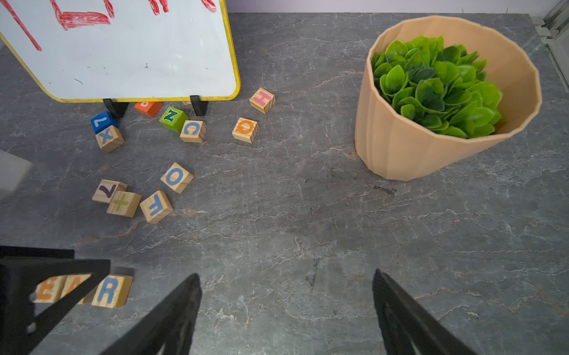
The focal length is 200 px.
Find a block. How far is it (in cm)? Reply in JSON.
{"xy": [176, 178], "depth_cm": 27.7}
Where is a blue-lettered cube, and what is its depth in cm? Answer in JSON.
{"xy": [103, 120], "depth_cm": 32.8}
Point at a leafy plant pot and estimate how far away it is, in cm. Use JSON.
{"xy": [400, 149], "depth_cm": 18.7}
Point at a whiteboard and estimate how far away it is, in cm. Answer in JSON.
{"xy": [119, 49], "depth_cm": 28.1}
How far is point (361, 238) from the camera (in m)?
0.24
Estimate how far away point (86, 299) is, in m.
0.23
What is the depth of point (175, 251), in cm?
25.3
